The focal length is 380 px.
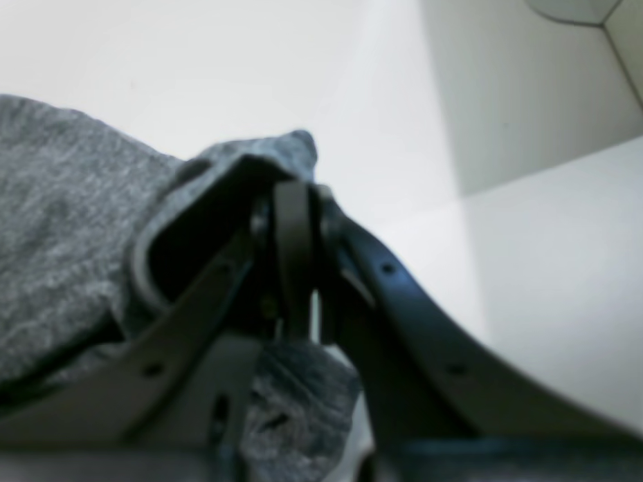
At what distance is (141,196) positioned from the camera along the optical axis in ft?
0.635

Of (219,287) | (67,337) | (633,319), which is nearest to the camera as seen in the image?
(219,287)

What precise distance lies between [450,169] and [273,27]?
16.2 cm

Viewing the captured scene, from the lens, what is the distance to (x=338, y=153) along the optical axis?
0.228 metres

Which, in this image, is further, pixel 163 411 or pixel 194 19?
pixel 194 19

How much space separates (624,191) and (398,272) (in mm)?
246

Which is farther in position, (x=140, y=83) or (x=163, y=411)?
(x=140, y=83)

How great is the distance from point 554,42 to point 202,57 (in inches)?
10.87

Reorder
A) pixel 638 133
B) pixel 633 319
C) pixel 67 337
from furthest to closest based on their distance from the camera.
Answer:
pixel 638 133
pixel 633 319
pixel 67 337

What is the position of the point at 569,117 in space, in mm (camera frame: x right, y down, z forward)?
(175, -87, 272)

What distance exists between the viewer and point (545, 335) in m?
0.197

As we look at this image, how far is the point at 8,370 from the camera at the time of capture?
0.136m

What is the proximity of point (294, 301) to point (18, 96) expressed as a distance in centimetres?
22.2

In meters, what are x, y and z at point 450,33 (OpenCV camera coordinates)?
(0.100, -0.161, 0.295)

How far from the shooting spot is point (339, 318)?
0.311 feet

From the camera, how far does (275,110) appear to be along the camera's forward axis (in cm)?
23.6

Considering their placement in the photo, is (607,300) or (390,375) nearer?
(390,375)

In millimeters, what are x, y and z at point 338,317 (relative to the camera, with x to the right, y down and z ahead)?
(4, 19, 95)

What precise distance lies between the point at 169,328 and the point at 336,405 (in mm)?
99

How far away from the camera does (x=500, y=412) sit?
1.99 inches

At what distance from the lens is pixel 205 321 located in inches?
2.71

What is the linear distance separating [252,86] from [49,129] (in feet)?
0.389

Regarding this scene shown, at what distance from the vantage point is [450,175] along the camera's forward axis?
0.764ft
